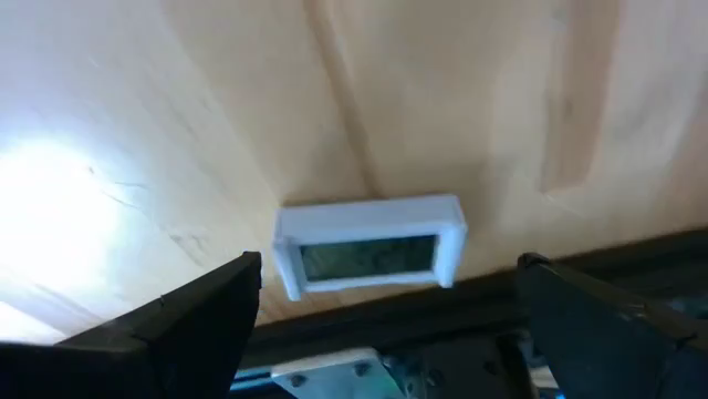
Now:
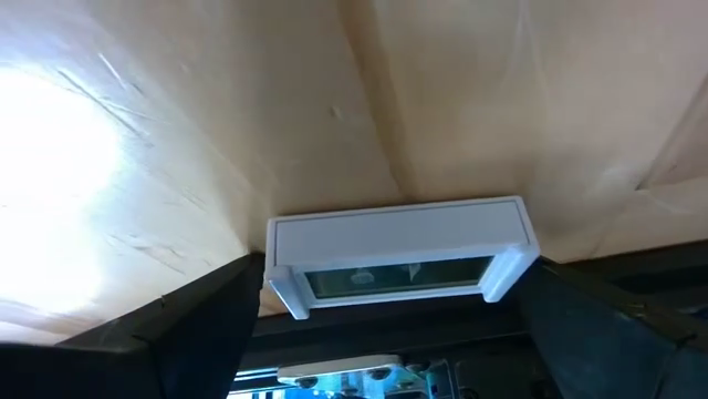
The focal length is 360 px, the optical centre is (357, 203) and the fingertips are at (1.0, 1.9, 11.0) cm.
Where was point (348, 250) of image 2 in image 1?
[331, 225]
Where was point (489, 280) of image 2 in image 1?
[439, 261]
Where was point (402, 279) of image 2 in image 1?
[374, 264]
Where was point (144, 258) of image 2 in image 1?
[174, 249]
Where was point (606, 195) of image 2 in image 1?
[522, 197]
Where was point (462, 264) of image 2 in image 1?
[419, 248]
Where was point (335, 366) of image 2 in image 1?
[322, 360]
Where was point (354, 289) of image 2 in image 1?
[338, 272]
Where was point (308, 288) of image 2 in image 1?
[301, 266]
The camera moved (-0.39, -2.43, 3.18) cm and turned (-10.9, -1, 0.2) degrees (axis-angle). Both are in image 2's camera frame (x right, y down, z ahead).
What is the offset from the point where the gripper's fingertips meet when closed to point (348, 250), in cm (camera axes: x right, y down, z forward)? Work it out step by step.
Match in image 1: (331, 225)
Lens distortion: small
Corrected for the turn = (331, 225) rotated by (10.9, 1, -0.2) degrees = (337, 156)
Disparity in y = 156 - 250 = -94 px
Pixels from centre = 156 - 203 = -47 px
Depth = (focal length * move down - pixels from centre * move ahead) / disparity = (360 * (-2.43) - (-47) * 3.18) / (-94) = (-874.8 - (-149.46)) / (-94) = -725.34 / (-94) = 7.7 cm
Right of the camera = (x - centre x) * depth / focal length = (348 - 357) * 7.7 / 360 = -0.2 cm
Down from the camera = (y - centre y) * depth / focal length = (250 - 203) * 7.7 / 360 = 1.0 cm
Offset = (right, down, depth) - fingertips = (-0.2, 1.0, 7.7) - (1.0, 1.9, 11.0) = (-1.2, -0.9, -3.3) cm
Would closing now pinch that exact spot? no
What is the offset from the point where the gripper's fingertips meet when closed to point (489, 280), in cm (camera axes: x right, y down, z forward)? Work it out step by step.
Match in image 1: (439, 261)
Lens distortion: small
Corrected for the turn = (439, 261) rotated by (10.9, 1, -0.2) degrees = (445, 192)
Disparity in y = 192 - 280 = -88 px
Pixels from centre = 192 - 203 = -11 px
Depth = (focal length * move down - pixels from centre * move ahead) / disparity = (360 * (-2.43) - (-11) * 3.18) / (-88) = (-874.8 - (-34.98)) / (-88) = -839.82 / (-88) = 9.5 cm
Right of the camera = (x - centre x) * depth / focal length = (489 - 357) * 9.5 / 360 = 3.5 cm
Down from the camera = (y - centre y) * depth / focal length = (280 - 203) * 9.5 / 360 = 2.0 cm
Offset = (right, down, depth) - fingertips = (3.5, 2.0, 9.5) - (1.0, 1.9, 11.0) = (2.5, 0.1, -1.5) cm
Would closing now pinch that exact spot? maybe
